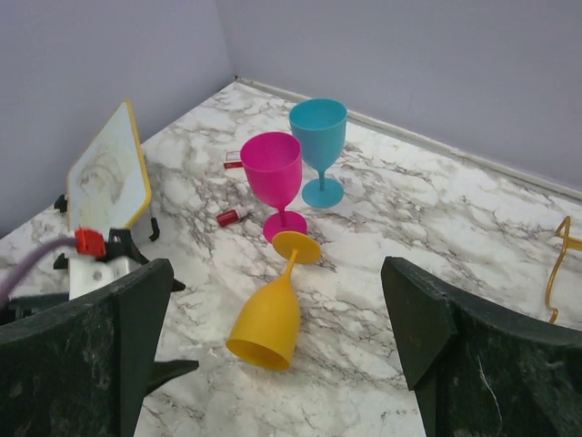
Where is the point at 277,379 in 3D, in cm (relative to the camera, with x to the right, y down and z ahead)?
(-1.9, 20.0, 44.9)

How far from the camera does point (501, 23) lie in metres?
0.512

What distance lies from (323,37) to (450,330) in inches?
29.53

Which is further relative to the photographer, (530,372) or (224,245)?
(224,245)

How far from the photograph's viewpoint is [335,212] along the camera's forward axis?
2.016 ft

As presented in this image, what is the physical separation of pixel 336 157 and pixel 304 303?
8.90 inches

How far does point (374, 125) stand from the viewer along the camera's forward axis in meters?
0.761

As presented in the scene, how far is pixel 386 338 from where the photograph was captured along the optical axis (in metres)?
0.467

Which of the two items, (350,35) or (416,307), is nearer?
(416,307)

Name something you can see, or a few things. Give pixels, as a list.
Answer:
- blue glass (319, 127)
- pink glass (273, 168)

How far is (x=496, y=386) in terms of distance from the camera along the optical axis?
7.0 cm

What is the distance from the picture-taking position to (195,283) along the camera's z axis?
553 mm

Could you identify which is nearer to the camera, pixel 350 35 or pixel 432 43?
pixel 432 43

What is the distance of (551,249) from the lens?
0.523 meters

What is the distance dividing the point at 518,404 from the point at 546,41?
601 millimetres

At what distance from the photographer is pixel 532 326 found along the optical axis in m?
0.077

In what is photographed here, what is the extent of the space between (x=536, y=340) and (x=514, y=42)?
60.4 cm

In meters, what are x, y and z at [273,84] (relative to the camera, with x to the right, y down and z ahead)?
(-0.050, -0.347, 0.914)
